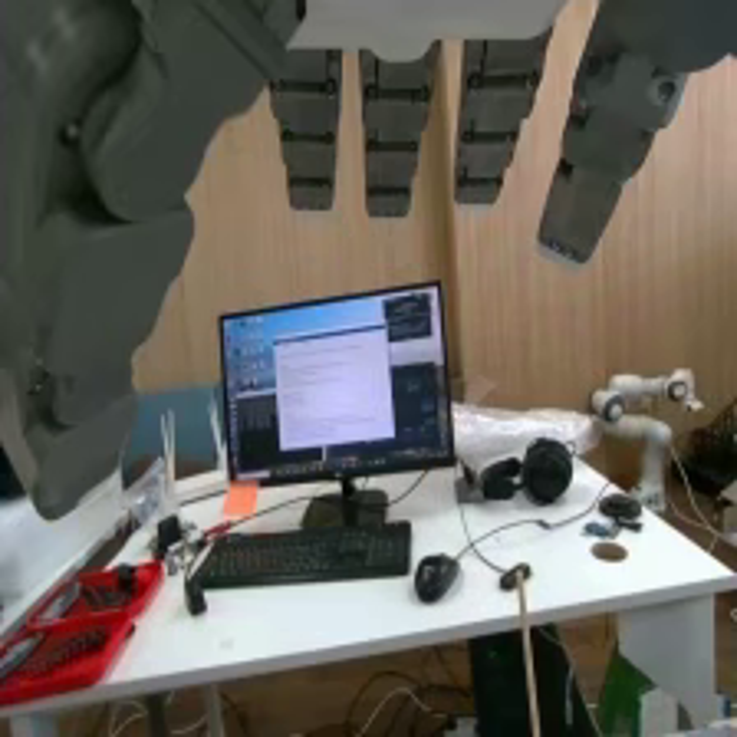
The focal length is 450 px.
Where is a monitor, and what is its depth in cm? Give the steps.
Location: (337, 386)
Endpoints: (225, 417), (448, 397)
Size in the image = √((448 - 225)² + (417 - 397)²) = 224 px
True size ≈ 53.6 cm
Distance = focal length × true size / size in the image = 450 × 53.6 / 224 = 107.7 cm
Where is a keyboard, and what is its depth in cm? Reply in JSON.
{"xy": [304, 557], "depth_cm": 91.2}
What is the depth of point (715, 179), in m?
2.683
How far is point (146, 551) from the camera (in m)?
1.056
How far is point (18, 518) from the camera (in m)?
0.961
